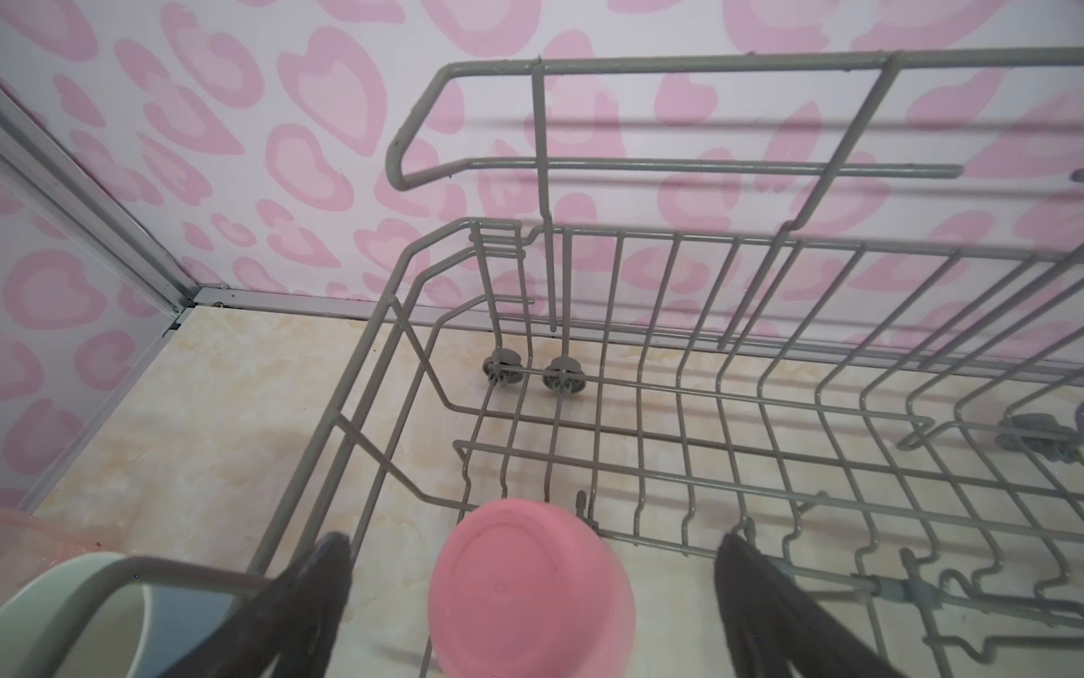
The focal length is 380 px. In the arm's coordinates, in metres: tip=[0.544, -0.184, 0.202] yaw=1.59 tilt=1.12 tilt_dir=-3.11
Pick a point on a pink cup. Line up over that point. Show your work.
Pink cup: pixel (532, 608)
Spot straight below the gripper: (528, 585)
Offset right in the image ≈ 0.002 m
Offset up in the image ≈ -0.007 m
Image right, in the arm's axes = (cos(yaw), sin(yaw)) = (cos(1.59), sin(1.59)) = (-0.019, 1.000)
Image up, in the arm's axes = (-sin(yaw), cos(yaw)) = (-1.000, -0.019)
Move = offset right · image right + offset up · image up = 0.002 · (-0.019, 1.000) + (-0.007) · (-1.000, -0.019) = (0.007, 0.002) m
Goal = tip + move = (0.544, -0.184) + (0.007, 0.002) = (0.551, -0.182) m
Length of the move = √(0.007² + 0.002²) = 0.007 m
Already lined up (within 0.02 m)? 0.007 < 0.02, so yes
